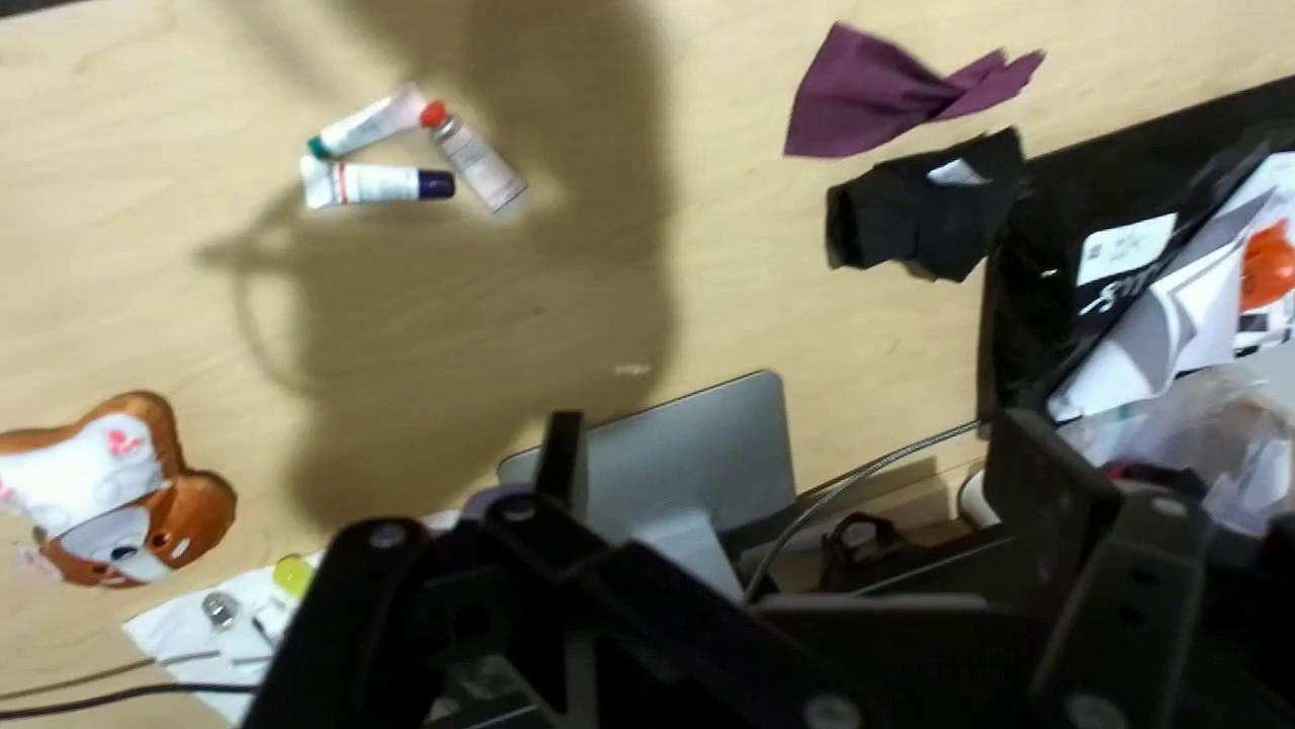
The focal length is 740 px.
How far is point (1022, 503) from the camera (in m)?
0.147
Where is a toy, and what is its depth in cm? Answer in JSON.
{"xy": [117, 496], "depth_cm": 44.1}
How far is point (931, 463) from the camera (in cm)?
73.7
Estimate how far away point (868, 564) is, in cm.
63.3
